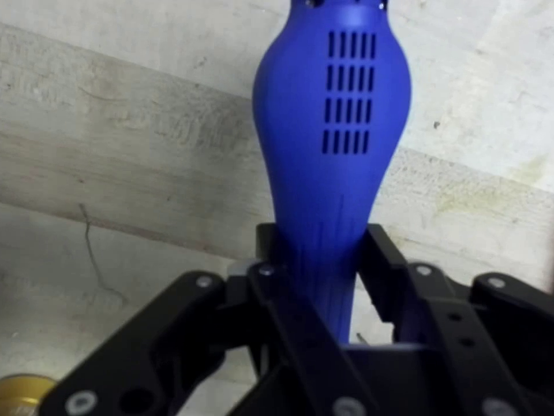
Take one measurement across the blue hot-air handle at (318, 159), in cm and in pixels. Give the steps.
True size ≈ 4.3 cm
Edges: (261, 144), (383, 177)
Apparent size = sqrt((383 - 261)^2 + (177 - 144)^2) = 126 px
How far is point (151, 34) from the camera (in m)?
0.204
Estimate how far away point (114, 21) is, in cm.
20.1
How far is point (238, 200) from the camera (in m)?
0.239
